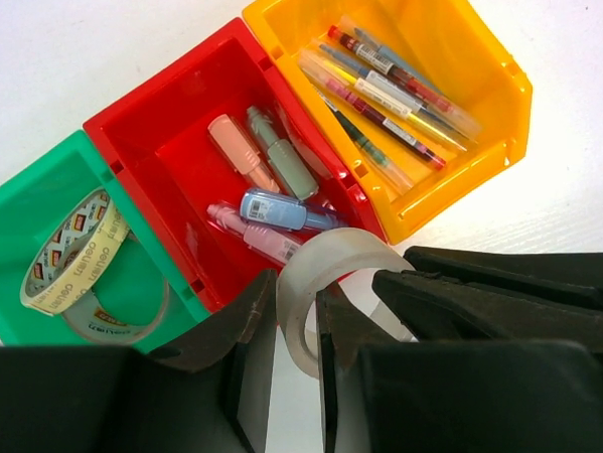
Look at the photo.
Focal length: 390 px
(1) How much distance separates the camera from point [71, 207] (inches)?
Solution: 12.4 in
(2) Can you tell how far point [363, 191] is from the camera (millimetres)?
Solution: 237 mm
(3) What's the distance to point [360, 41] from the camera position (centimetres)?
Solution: 30.6 cm
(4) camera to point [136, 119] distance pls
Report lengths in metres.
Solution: 0.258 m
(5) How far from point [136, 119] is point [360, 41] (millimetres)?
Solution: 177 mm
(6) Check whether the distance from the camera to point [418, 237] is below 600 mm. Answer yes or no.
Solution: yes
